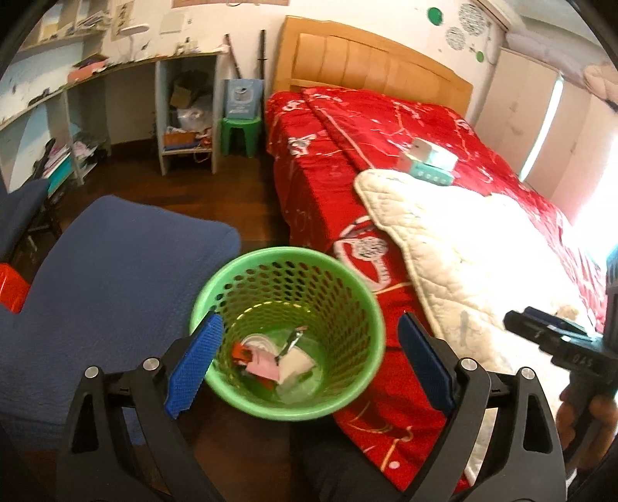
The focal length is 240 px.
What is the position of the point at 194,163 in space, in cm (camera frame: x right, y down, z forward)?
(-77.8, -57.8, 139.4)

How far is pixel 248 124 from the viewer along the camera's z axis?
137.0 cm

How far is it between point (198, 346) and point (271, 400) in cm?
37.7

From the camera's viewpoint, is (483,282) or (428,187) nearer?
(483,282)

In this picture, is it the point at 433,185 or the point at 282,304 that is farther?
the point at 433,185

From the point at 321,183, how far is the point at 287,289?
0.960 feet

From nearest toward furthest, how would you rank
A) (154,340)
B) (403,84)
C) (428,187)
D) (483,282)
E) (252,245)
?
(154,340) → (483,282) → (428,187) → (252,245) → (403,84)

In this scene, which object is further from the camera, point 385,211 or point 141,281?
point 385,211

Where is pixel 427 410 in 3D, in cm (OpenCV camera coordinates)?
(14.4, 19.7, 21.7)

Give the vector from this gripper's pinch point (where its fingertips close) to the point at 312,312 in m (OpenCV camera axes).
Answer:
(0.004, 0.096, 0.353)

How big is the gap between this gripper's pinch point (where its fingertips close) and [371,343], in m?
0.219

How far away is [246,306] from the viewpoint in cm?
43.4

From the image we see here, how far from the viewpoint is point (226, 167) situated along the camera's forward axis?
4.654 ft

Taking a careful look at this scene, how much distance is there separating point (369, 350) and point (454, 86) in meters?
2.313

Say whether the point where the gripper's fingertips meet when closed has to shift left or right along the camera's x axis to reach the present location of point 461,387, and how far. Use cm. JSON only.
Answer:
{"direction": "right", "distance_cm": 5.2}

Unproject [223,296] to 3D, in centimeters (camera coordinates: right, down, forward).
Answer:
(-13.8, 7.4, 35.7)

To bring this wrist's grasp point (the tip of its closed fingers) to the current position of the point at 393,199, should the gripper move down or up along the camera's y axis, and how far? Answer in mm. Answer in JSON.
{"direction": "up", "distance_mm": 137}

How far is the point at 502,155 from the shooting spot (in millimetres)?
1590

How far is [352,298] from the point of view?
1.235 ft

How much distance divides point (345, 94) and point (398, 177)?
105.8 cm

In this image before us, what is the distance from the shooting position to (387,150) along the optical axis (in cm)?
66.4

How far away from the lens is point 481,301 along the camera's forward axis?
0.267 metres

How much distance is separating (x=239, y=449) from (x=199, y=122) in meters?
1.552

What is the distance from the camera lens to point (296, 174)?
705 mm

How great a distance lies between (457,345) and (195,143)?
59.58 inches

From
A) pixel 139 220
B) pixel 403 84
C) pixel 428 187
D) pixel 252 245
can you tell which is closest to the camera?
pixel 139 220

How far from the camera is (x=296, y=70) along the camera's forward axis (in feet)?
4.144
